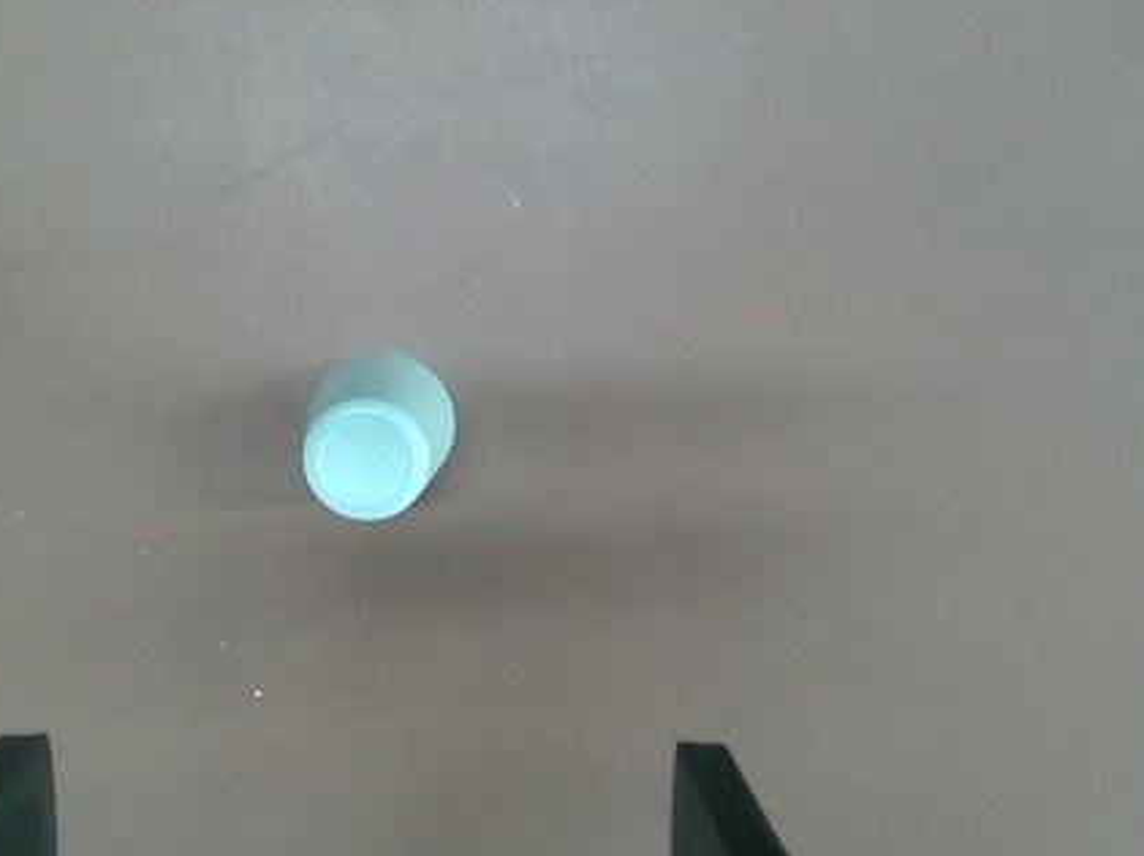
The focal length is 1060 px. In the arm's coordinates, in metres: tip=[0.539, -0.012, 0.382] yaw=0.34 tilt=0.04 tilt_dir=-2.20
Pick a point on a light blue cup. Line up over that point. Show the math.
Light blue cup: at (379, 433)
Going straight down, the gripper lands at: (442, 402)
Offset right in the image ≈ -0.027 m
Offset up in the image ≈ -0.004 m
Image right, in the arm's axes = (cos(yaw), sin(yaw)) = (cos(0.34), sin(0.34)) = (0.943, 0.333)
Image up, in the arm's axes = (-sin(yaw), cos(yaw)) = (-0.333, 0.943)
Move = offset right × image right + offset up × image up = -0.027 × (0.943, 0.333) + (-0.004) × (-0.333, 0.943) = (-0.024, -0.013) m
New position = tip + move = (0.539, -0.012) + (-0.024, -0.013) = (0.515, -0.025) m
Length of the move = √((-0.024)² + (-0.013)²) = 0.027 m
Already lined up (within 0.02 m)? 0.027 ≥ 0.02, so no
